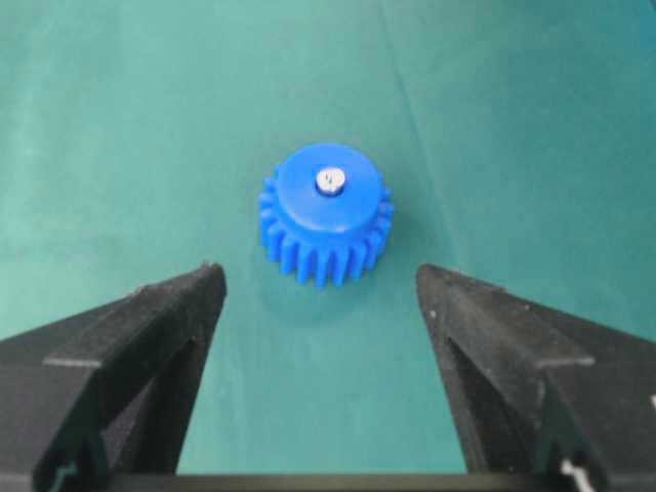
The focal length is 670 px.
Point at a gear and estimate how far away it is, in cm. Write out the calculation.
Position in the image: (326, 210)
Endpoints: (326, 144), (326, 280)
Span in the image = 280 - 144 = 136 px
Actual span ~ 6.6 cm
Distance from the camera = focal length * actual span / span in the image = 670 * 6.6 / 136 = 32.5 cm
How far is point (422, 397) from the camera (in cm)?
31.0
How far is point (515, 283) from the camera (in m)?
0.34
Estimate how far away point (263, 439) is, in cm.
29.6
